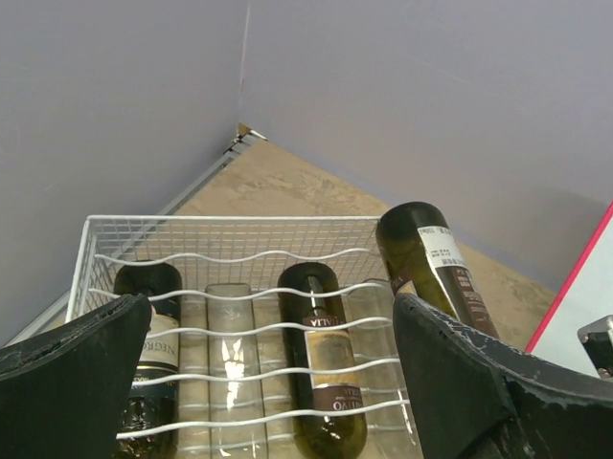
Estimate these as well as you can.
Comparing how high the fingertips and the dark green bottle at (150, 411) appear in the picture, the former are higher.
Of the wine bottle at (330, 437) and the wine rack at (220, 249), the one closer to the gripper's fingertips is the wine bottle.
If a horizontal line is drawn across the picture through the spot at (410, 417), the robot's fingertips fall above it.
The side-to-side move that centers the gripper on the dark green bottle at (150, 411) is 11.7 centimeters left.
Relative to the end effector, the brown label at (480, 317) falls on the right.
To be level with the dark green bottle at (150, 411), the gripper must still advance 4.7 centimeters.
